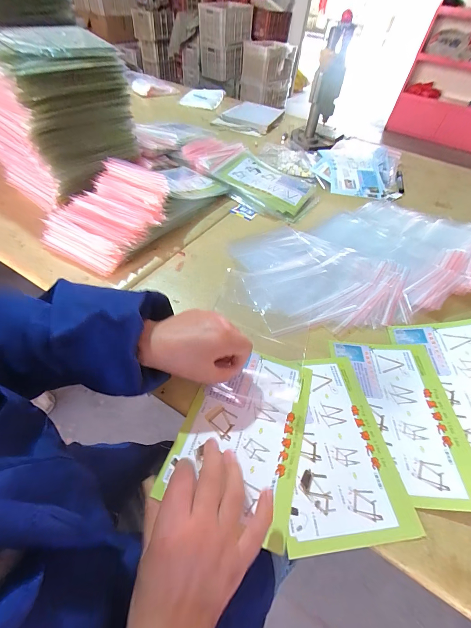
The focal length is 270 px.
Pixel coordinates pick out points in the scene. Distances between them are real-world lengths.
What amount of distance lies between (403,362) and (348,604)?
2.622 ft

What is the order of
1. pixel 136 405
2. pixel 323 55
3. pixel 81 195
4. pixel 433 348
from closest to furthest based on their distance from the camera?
1. pixel 433 348
2. pixel 81 195
3. pixel 323 55
4. pixel 136 405

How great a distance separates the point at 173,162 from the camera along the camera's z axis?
2.330 ft

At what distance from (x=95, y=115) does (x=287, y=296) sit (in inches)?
20.89

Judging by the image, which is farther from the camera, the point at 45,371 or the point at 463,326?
the point at 463,326

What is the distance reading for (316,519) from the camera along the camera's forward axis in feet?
0.919

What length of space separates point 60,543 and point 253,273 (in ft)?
1.382

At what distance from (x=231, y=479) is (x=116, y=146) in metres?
0.686

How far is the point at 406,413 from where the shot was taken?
0.356 metres

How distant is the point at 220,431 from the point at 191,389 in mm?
65

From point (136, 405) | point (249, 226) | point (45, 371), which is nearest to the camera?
point (45, 371)

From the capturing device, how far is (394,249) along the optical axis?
1.825 feet

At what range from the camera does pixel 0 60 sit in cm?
42.2

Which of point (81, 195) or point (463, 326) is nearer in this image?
point (463, 326)

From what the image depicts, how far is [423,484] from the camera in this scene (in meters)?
0.306

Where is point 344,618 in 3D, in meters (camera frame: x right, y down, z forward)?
(0.293, 0.820, 0.732)

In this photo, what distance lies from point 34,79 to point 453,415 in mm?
819

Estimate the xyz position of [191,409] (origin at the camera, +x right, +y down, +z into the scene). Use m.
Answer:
(-0.054, 0.119, 0.338)

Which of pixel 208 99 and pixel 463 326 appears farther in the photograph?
pixel 208 99

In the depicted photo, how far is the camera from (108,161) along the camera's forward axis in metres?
0.549

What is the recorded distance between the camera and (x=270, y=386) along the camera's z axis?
369 millimetres

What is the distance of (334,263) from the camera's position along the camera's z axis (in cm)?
53.0

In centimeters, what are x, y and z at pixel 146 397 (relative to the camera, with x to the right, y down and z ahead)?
(-35.4, 33.3, 107.8)
